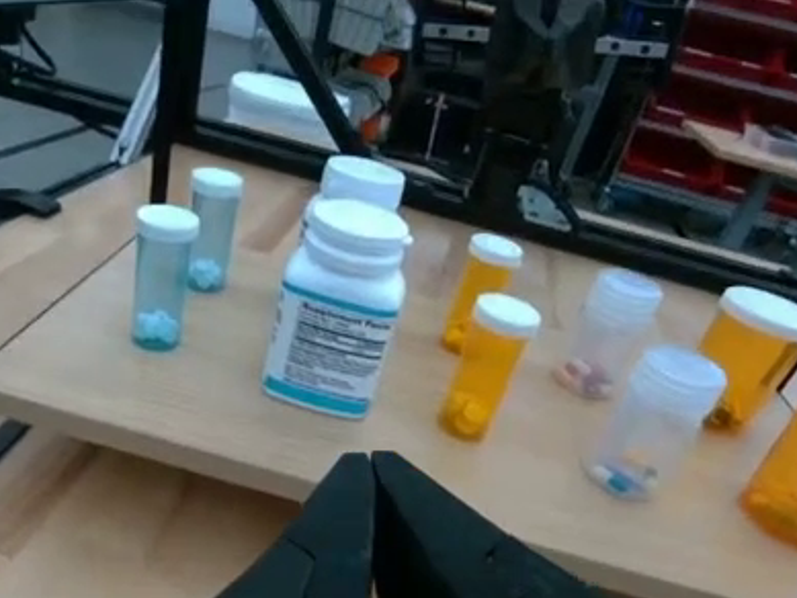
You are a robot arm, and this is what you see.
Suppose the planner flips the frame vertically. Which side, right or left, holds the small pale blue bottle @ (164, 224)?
Left.
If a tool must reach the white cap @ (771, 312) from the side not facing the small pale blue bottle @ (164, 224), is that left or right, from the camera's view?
Right.
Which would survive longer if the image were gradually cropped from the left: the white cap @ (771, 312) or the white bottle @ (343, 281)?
The white cap.
